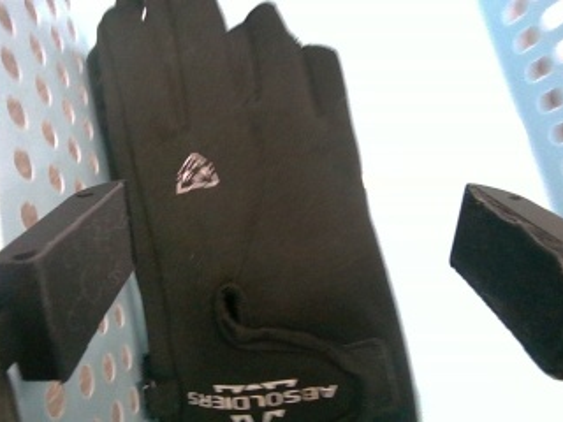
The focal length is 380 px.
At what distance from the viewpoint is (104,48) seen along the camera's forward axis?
146mm

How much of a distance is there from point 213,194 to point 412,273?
0.093 m

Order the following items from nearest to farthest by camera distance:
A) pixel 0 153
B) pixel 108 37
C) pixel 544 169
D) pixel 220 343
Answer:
pixel 0 153
pixel 220 343
pixel 108 37
pixel 544 169

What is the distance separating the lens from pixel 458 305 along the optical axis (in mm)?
167

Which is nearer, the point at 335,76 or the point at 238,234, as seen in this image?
the point at 238,234

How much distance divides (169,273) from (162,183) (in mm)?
32

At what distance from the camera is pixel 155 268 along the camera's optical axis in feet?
0.430

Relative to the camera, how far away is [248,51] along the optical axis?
0.150 meters

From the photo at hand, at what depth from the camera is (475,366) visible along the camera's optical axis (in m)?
0.163

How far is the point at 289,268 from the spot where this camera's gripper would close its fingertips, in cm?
2.5

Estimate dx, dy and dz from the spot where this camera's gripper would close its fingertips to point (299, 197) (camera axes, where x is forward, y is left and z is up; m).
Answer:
(0.025, 0.000, 0.007)

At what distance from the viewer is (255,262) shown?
12.9 cm

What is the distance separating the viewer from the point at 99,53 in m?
0.147

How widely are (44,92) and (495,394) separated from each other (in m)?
0.209

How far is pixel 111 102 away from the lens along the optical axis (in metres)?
0.145

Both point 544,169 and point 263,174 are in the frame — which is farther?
point 544,169

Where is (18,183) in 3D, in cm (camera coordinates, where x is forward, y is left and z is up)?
(9.9, 7.0, 0.7)

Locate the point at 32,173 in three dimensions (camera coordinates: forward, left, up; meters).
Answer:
(0.106, 0.071, 0.011)

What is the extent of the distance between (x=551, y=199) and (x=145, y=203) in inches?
7.00

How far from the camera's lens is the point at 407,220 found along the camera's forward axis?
0.564 ft

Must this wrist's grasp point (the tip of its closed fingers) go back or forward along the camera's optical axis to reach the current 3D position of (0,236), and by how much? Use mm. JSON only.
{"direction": "back", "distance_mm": 24}

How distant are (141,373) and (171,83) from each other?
10.5 centimetres

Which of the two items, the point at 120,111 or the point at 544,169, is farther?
the point at 544,169

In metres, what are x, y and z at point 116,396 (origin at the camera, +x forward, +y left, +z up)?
(0.113, 0.050, -0.056)

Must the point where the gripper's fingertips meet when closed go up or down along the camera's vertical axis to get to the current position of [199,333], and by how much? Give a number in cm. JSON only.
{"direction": "down", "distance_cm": 3.9}

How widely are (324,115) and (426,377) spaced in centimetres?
11.6

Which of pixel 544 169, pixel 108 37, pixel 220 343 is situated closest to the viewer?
pixel 220 343
